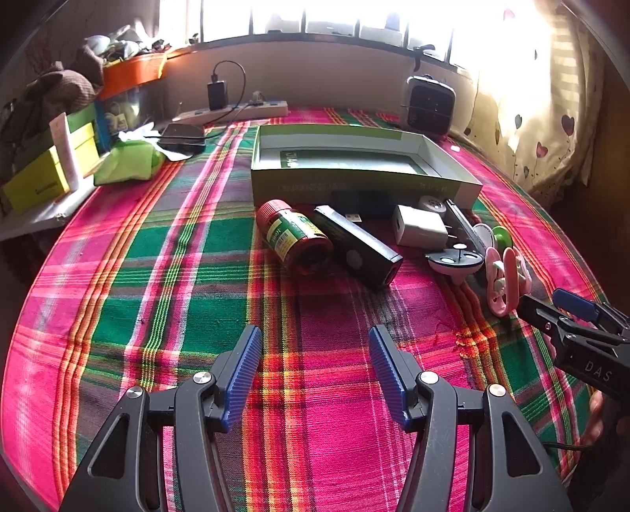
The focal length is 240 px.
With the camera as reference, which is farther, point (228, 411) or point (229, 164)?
point (229, 164)

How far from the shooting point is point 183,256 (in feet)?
0.529

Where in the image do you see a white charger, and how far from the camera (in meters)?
(418,227), 0.168 meters

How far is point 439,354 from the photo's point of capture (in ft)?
0.399

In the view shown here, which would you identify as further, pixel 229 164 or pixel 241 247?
pixel 229 164

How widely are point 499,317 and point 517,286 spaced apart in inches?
1.04

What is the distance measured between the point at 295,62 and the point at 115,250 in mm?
609

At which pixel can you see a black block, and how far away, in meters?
(356, 246), 0.144 meters

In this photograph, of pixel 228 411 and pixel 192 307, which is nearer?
pixel 228 411

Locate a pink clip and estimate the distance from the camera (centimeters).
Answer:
(505, 278), 12.8 centimeters

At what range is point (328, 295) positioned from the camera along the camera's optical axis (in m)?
0.146

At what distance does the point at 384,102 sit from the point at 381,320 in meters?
0.655

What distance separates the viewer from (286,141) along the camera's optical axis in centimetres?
28.9

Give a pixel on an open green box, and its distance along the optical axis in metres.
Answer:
(366,179), 0.192 metres

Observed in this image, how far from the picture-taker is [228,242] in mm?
172

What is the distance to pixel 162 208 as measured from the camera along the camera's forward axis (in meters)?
0.201

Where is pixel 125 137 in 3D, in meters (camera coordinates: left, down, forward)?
(0.238, -0.164, 0.202)

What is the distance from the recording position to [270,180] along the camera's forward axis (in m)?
0.183

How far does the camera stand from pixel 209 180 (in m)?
0.236

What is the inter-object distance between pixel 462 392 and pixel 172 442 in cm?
13.0

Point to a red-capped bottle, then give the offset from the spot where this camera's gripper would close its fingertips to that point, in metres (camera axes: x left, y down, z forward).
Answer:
(293,234), offset (0.011, -0.053, 0.004)

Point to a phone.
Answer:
[180,136]

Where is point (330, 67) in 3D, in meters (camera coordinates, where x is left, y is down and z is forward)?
(-0.042, -0.521, 0.474)
